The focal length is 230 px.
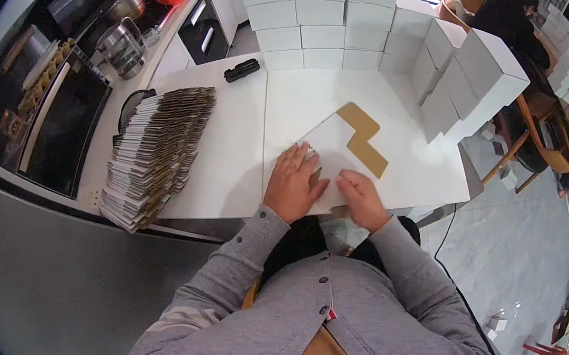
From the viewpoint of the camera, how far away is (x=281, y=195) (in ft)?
1.479

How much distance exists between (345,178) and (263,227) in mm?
183

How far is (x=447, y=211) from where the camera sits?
74.0 cm

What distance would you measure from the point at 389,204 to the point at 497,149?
6.061 ft

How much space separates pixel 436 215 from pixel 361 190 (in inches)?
26.33

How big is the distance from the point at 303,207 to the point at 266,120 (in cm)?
26.1

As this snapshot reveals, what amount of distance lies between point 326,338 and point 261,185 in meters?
0.367

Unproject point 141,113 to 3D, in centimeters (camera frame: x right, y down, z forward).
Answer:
(-36.0, -16.0, 46.9)

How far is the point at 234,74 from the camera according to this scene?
2.084 ft

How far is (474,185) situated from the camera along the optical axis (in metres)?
0.717

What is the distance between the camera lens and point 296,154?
0.510 metres

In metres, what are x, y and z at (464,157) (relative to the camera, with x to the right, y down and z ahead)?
(0.821, -0.097, 0.792)

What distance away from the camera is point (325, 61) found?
2.024 feet

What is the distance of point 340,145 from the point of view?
0.531m

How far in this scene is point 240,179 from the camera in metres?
0.540

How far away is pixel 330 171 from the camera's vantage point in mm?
512

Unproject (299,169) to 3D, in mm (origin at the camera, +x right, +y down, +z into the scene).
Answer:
(31, -17, 478)

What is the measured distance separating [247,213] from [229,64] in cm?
47.1
